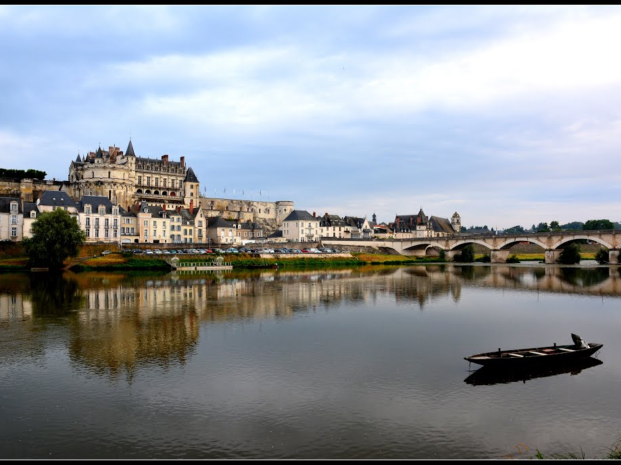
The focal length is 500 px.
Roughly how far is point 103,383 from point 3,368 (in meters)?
4.41

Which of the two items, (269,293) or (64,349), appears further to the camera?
(269,293)

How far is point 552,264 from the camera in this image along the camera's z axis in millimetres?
76379

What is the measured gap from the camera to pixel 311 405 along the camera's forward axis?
45.4 ft

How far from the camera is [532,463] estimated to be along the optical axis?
34.1ft

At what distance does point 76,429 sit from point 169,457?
9.85ft

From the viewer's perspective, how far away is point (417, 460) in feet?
35.5

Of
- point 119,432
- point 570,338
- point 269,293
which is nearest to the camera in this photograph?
point 119,432

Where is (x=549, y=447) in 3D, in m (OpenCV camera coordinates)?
(5.55, 5.00, 11.55)

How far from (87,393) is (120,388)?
36.4 inches

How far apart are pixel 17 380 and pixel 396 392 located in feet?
39.5

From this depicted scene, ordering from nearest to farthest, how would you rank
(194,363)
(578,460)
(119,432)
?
(578,460) → (119,432) → (194,363)

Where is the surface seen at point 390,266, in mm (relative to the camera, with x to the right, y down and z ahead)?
(12452, 5353, 76793)

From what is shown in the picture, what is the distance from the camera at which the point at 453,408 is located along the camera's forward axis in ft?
44.9

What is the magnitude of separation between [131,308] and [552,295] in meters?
30.3

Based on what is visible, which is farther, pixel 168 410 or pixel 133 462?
pixel 168 410

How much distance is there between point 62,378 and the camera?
16112 millimetres

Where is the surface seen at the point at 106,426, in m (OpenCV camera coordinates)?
(-5.15, 4.91, 12.47)

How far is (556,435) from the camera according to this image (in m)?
12.2

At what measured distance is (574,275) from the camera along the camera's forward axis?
56.3 metres

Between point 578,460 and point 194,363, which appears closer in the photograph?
point 578,460

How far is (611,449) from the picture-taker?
449 inches

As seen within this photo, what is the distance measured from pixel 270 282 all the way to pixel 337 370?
102 ft
